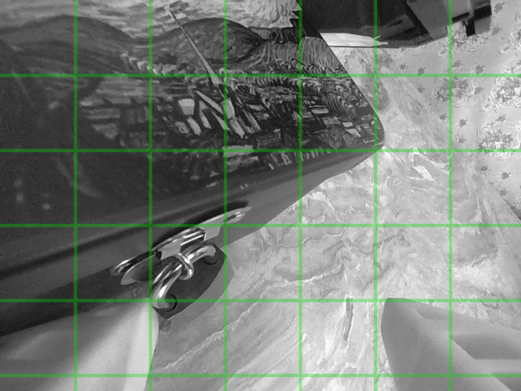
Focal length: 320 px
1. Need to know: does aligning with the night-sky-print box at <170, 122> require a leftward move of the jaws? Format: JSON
{"answer": true}
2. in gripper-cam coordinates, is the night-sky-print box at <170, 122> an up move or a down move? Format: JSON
{"answer": "up"}
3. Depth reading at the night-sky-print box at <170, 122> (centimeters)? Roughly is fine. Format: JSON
{"answer_cm": 6}
